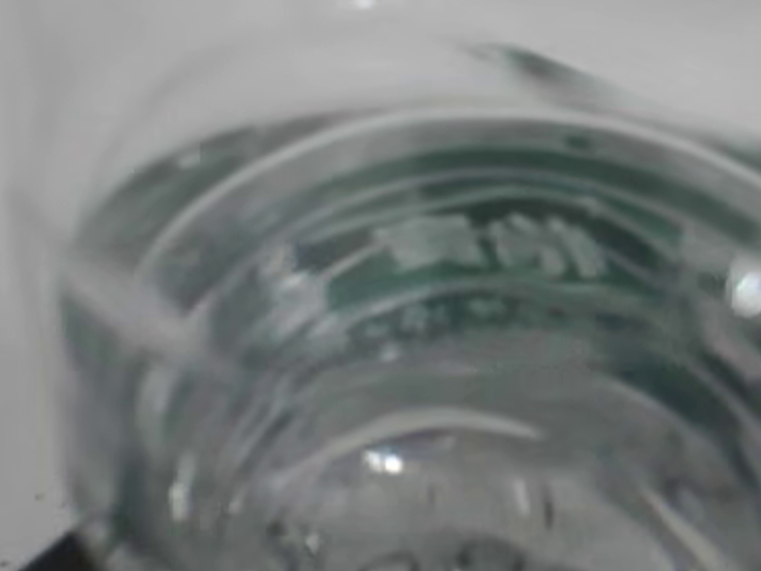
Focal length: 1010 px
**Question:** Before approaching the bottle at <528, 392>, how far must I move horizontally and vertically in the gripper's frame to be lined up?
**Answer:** Right by 9 millimetres, then down by 31 millimetres.

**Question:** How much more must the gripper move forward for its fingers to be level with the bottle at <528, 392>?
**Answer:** 64 millimetres.

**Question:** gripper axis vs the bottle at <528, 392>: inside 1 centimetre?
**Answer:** Nope.

